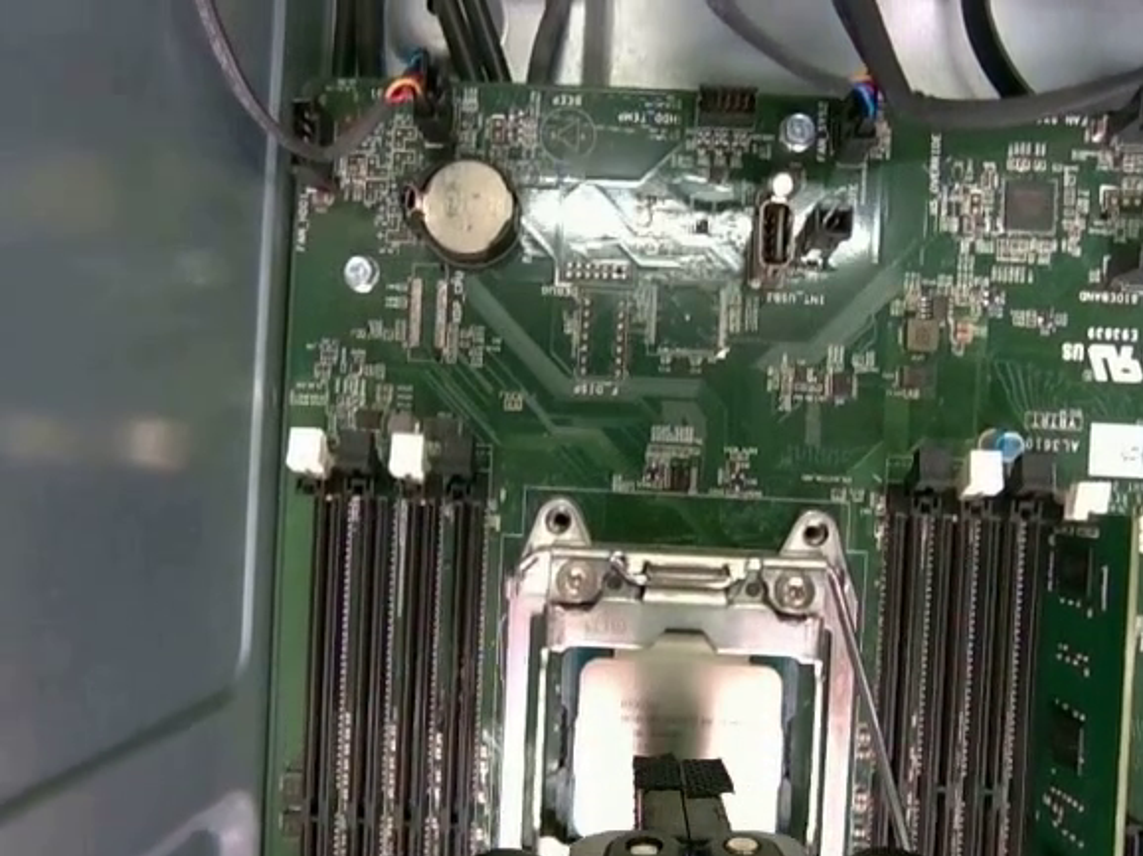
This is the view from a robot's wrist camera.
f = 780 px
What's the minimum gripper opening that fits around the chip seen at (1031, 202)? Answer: 1.1 centimeters.
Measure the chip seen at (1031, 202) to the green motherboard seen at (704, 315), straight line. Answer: 7.6 centimeters.
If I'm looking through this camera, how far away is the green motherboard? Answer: 17.2 centimeters.
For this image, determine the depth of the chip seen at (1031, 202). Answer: 17.1 centimeters.
